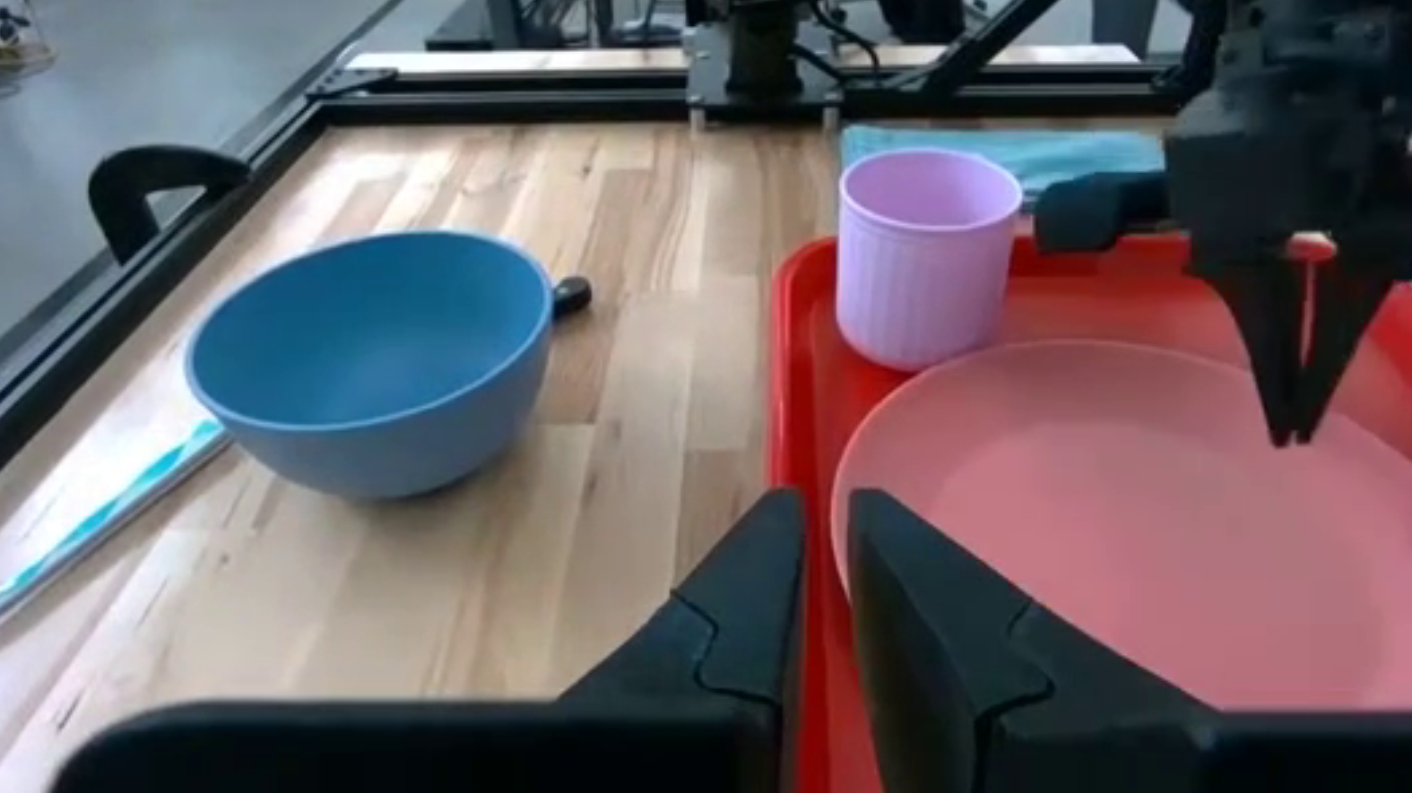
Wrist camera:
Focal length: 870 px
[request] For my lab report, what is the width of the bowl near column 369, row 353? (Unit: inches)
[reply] 5.7 inches.
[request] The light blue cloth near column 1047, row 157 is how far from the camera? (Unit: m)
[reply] 0.629 metres.
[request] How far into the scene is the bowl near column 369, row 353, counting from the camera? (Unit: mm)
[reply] 436 millimetres.
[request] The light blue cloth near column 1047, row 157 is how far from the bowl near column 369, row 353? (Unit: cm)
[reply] 47.3 centimetres.
